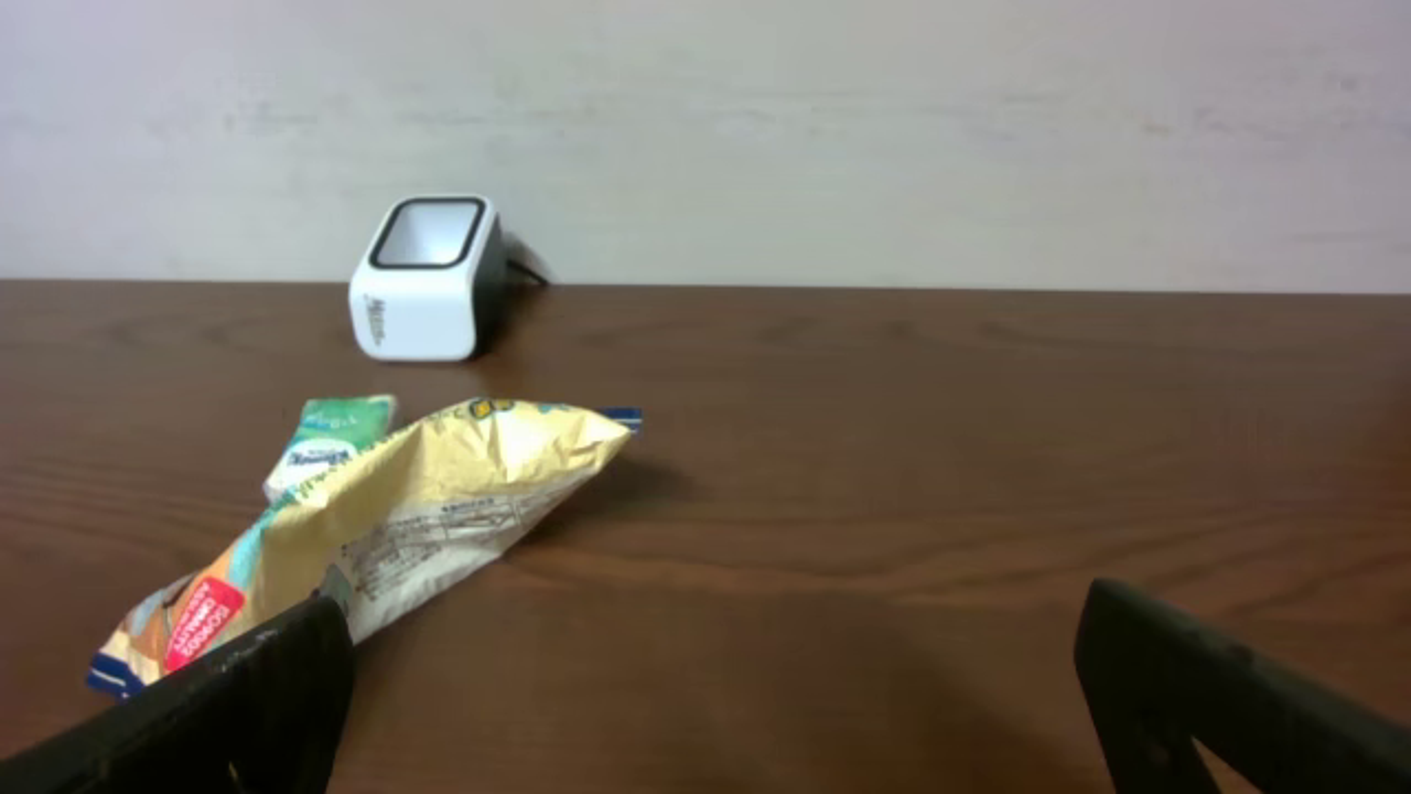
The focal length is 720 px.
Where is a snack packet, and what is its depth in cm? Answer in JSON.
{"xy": [384, 530], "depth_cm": 28.2}
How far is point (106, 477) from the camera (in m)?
0.41
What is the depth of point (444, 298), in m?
0.48
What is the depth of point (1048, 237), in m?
0.57
